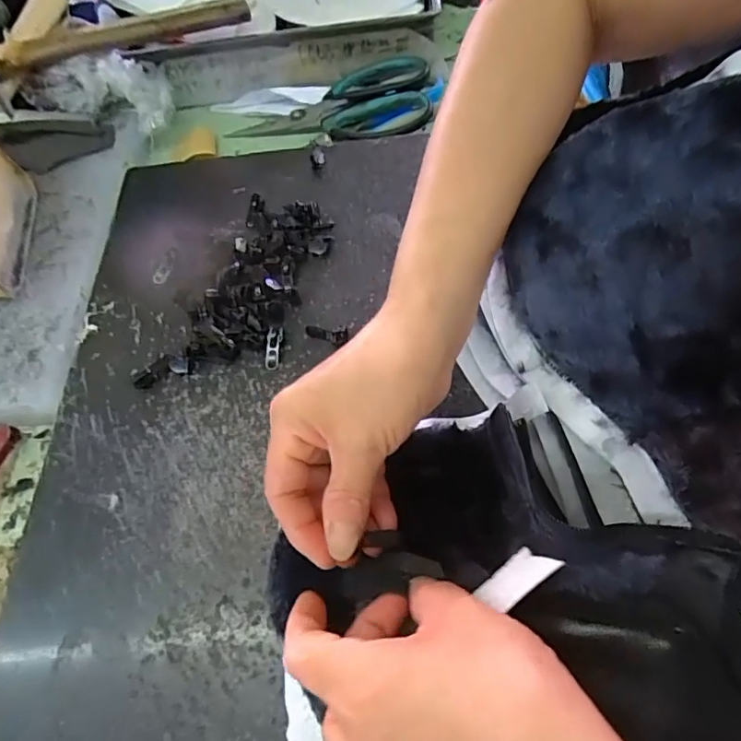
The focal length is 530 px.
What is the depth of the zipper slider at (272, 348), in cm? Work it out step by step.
Edges: (276, 327), (272, 369)
Physical size: about 2.7 cm
Apparent size = sqrt((276 - 272)^2 + (369 - 327)^2) = 42 px
Depth = focal length * physical size / apparent size = 530 * 2.7 / 42 = 34.1 cm
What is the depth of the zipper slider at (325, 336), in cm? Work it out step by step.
Edges: (305, 334), (350, 336)
Physical size: about 2.8 cm
Apparent size = sqrt((350 - 305)^2 + (336 - 334)^2) = 45 px
Depth = focal length * physical size / apparent size = 530 * 2.8 / 45 = 33.0 cm
